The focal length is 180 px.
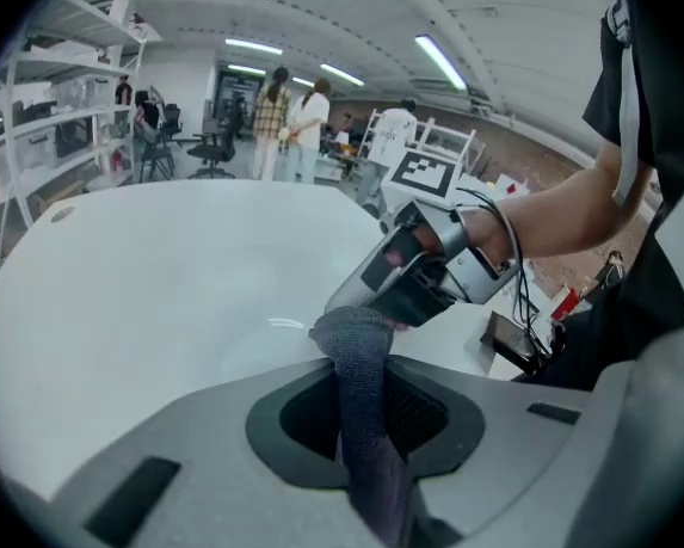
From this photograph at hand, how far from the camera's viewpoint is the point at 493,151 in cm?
255.2

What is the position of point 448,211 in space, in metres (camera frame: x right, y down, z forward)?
(0.091, -0.053, 0.135)

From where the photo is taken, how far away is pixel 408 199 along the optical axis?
144mm

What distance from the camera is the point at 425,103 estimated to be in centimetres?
327.0

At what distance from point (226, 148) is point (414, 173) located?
9.464 feet

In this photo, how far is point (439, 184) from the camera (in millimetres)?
141

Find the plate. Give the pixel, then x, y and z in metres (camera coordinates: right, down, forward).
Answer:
[265, 333], at (-0.080, 0.063, 0.180)

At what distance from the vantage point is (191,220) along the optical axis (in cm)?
25.3

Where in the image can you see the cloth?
(357, 362)

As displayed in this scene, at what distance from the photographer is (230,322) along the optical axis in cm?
17.4

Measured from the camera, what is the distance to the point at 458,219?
13.2 centimetres

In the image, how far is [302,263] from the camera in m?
0.278

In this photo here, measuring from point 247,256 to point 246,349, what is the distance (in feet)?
0.456

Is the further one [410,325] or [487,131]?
[487,131]

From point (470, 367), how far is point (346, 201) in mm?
522

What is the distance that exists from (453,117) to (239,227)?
534.1 cm

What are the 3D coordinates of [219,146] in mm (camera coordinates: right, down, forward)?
(-1734, -1734, 1928)

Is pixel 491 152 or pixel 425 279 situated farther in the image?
pixel 491 152

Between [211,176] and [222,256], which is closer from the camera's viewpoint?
[222,256]
